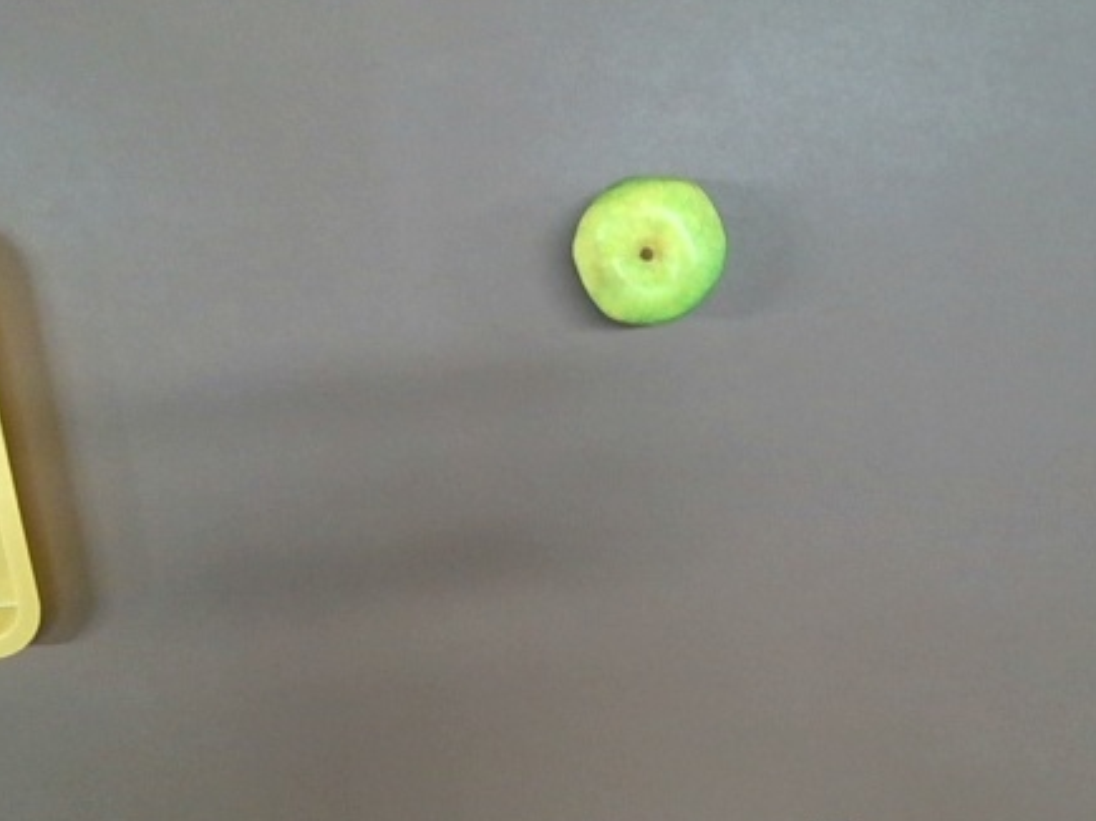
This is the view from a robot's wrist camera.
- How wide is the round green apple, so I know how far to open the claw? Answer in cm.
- 7.7 centimetres.
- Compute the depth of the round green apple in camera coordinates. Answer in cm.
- 48.7 centimetres.
